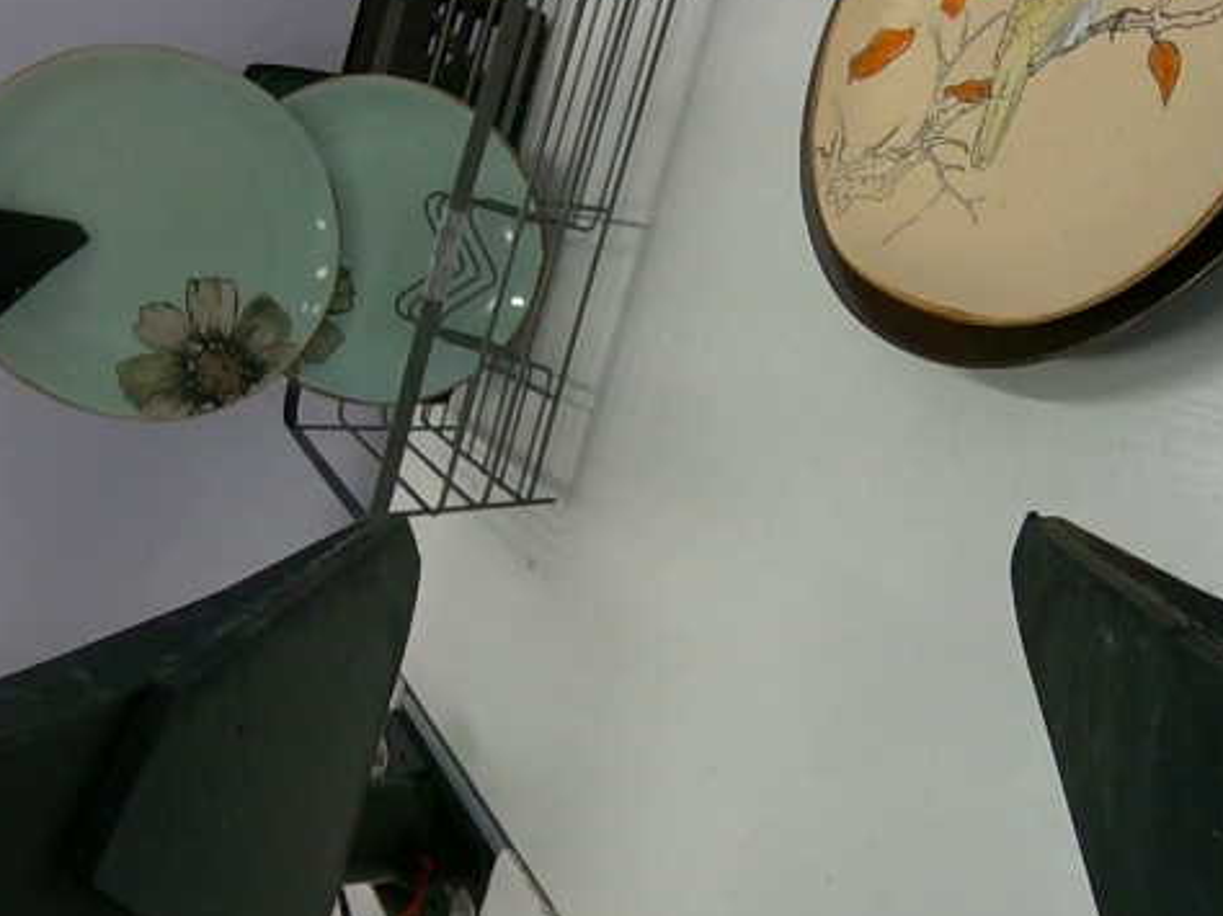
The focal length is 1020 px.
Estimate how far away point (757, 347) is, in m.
0.462
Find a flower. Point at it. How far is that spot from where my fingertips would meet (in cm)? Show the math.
Where the fingertips would meet: pixel (708, 533), depth ≈ 14.9 cm
Flower: pixel (215, 349), depth ≈ 54.6 cm
Forward = object depth - fingertip depth = 54.6 - 14.9 = 39.7 cm
Right of the fingertips ≈ -26.6 cm
Down from the fingertips ≈ -4.3 cm
Total distance = √(forward² + right² + down²) = √(39.7² + (-26.6)² + (-4.3)²) = 48.0 cm
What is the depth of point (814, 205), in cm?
39.0
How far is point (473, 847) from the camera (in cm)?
58.4
